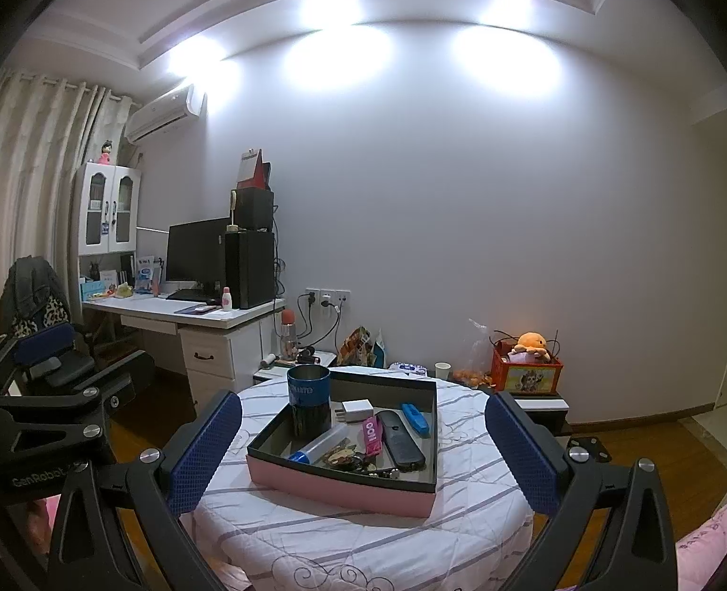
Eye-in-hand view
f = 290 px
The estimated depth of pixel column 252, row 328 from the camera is 4 feet.
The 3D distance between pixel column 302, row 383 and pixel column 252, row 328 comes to 3 feet.
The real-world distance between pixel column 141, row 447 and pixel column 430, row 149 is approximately 7 feet.
